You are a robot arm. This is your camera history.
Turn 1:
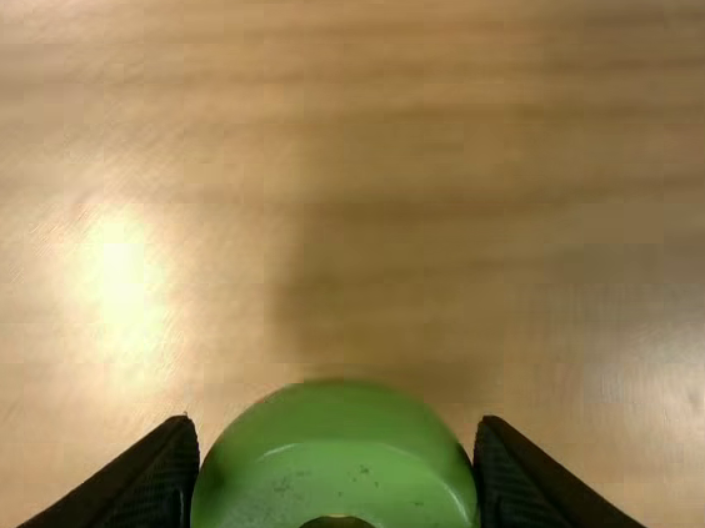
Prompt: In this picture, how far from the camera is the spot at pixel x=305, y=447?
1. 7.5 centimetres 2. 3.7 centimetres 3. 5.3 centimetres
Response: 1.

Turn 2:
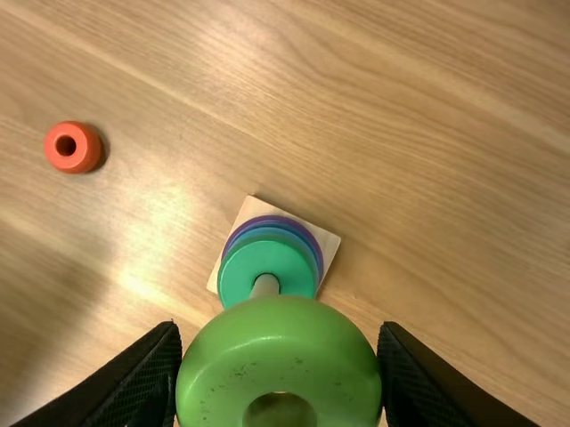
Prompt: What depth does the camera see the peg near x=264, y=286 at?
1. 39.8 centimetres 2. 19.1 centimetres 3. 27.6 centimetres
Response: 2.

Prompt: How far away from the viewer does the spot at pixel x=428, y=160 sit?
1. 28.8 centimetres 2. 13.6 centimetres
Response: 1.

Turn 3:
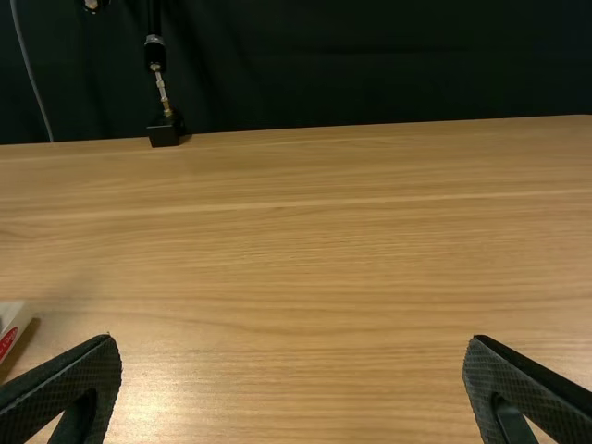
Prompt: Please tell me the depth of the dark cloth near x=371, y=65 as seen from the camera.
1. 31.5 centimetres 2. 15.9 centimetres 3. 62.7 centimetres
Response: 3.

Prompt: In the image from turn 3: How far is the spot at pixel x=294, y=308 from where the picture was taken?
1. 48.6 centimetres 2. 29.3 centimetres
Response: 2.

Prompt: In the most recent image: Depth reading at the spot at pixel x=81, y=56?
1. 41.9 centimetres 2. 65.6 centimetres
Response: 2.

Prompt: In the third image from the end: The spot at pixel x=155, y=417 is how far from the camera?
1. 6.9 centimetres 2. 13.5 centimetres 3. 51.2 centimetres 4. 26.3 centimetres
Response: 2.

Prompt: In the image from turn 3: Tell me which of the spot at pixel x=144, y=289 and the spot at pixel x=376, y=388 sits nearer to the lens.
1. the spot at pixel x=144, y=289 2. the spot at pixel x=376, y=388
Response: 2.

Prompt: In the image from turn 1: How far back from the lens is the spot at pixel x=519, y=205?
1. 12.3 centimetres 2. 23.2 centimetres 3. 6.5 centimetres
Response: 1.

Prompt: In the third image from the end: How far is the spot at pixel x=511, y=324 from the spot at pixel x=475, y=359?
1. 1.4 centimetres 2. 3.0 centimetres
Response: 1.

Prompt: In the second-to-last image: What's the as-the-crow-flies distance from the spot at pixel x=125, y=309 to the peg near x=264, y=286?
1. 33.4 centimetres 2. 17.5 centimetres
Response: 2.

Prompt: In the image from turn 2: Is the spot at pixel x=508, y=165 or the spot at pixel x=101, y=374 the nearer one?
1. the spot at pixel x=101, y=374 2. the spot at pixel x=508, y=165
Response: 1.

